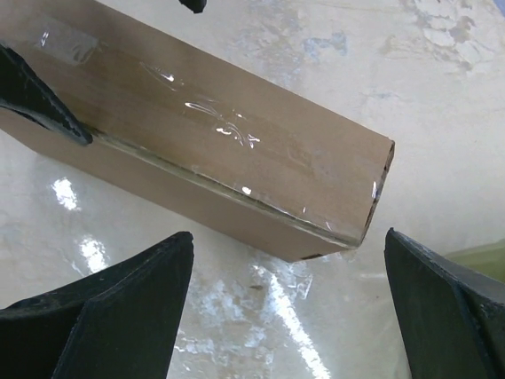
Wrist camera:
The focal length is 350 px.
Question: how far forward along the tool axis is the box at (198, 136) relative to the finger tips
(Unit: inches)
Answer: 1.7 inches

